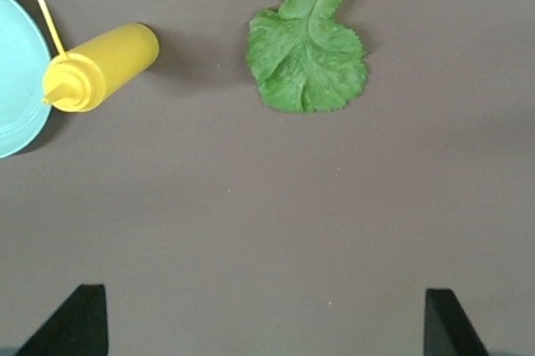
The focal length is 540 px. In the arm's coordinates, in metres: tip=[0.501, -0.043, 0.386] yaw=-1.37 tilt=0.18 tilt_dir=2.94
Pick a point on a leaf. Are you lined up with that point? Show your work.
Leaf: pixel (305, 56)
Spot straight below the gripper: (318, 58)
Gap right in the picture ≈ -0.012 m
Gap up in the picture ≈ 0.002 m
Picture right, in the arm's axes = (cos(yaw), sin(yaw)) = (cos(-1.37), sin(-1.37)) = (0.199, -0.980)
Picture up, in the arm's axes = (-sin(yaw), cos(yaw)) = (0.980, 0.199)
Move = gap right × picture right + gap up × picture up = -0.012 × (0.199, -0.980) + 0.002 × (0.980, 0.199) = (0.000, 0.012) m
Target = tip + move = (0.501, -0.043) + (0.000, 0.012) = (0.501, -0.031) m
Length of the move = √(0.000² + 0.012²) = 0.012 m
Lined up (within 0.02 m)? 0.012 < 0.02, so yes
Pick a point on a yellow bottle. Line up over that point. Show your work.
Yellow bottle: pixel (84, 74)
Spot straight below the gripper: (318, 58)
Gap right in the picture ≈ -0.168 m
Gap up in the picture ≈ 0.016 m (as if seen from straight overhead; perspective puts the point's pixel below the landing spot)
Picture right, in the arm's axes = (cos(yaw), sin(yaw)) = (cos(-1.37), sin(-1.37)) = (0.199, -0.980)
Picture up, in the arm's axes = (-sin(yaw), cos(yaw)) = (0.980, 0.199)
Move = gap right × picture right + gap up × picture up = -0.168 × (0.199, -0.980) + 0.016 × (0.980, 0.199) = (-0.018, 0.168) m
Target = tip + move = (0.501, -0.043) + (-0.018, 0.168) = (0.483, 0.125) m
Length of the move = √((-0.018)² + 0.168²) = 0.169 m
Lined up before the move (within 0.02 m)? 0.169 ≥ 0.02, so no
